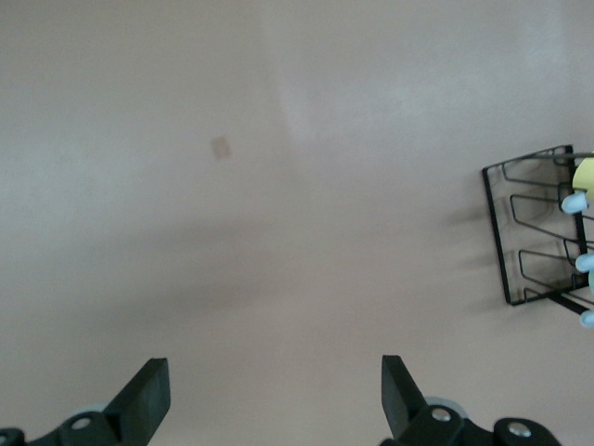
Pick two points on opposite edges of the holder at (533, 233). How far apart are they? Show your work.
True size ≈ 23.5 cm
Edges: (537, 151), (537, 299)
Apparent size = 299 − 151 = 148 px
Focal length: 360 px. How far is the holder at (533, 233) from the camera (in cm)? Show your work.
Distance = focal length × true size / apparent size = 360 × 23.5 / 148 = 57.2 cm
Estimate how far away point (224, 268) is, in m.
0.56
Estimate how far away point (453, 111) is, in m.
0.52
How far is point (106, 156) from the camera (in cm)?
52.0
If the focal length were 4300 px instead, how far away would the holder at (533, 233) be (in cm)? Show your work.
Distance = focal length × true size / apparent size = 4300 × 23.5 / 148 = 682.8 cm
